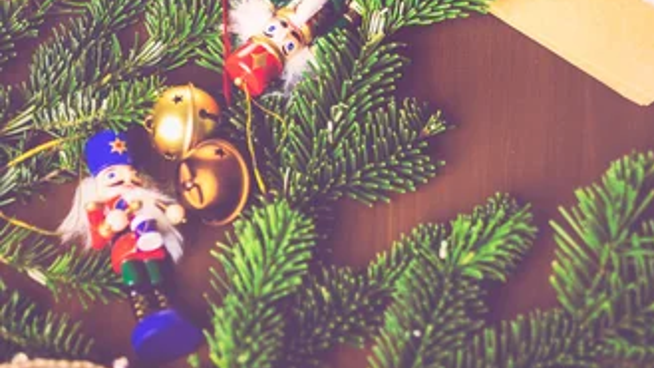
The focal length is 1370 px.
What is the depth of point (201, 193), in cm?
66.1
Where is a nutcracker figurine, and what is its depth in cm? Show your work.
Location: (134, 241)
Edges: (94, 136), (175, 357)
Size in the image = sqrt((175 - 94)^2 + (357 - 136)^2) = 235 px
Actual size ≈ 11.2 cm
Distance from the camera = focal length * actual size / size in the image = 1370 * 11.2 / 235 = 65.3 cm
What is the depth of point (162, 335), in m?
0.629
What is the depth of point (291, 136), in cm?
66.8
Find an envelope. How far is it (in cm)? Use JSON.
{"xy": [613, 18], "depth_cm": 73.5}
